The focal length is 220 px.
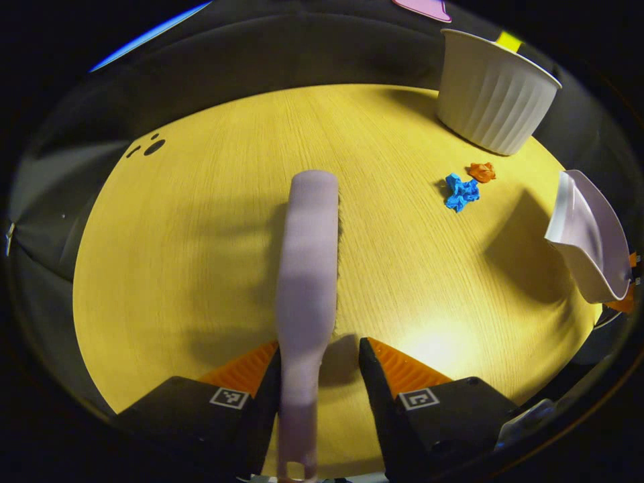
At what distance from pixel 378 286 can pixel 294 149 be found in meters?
0.198

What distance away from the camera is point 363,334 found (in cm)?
14.4

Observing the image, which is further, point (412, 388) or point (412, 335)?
point (412, 335)

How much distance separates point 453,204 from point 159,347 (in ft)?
1.102

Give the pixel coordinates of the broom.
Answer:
(307,268)

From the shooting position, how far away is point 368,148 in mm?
234

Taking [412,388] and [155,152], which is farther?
[155,152]

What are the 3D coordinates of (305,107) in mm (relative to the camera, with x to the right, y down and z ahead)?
(-27, -251, 290)

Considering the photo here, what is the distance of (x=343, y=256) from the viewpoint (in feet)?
0.571

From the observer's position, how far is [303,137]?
247 millimetres

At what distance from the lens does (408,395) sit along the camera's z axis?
0.062m

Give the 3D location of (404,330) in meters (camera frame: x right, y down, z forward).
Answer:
(0.063, 0.077, 0.143)

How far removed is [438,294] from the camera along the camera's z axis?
155mm

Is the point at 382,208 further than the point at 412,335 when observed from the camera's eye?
Yes

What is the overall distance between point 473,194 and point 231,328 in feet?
0.910

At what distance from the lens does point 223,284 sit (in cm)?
16.4

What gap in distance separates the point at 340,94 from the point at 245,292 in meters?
0.408

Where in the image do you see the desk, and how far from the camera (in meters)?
(174, 268), 0.171 meters

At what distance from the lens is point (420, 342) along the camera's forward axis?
138 mm
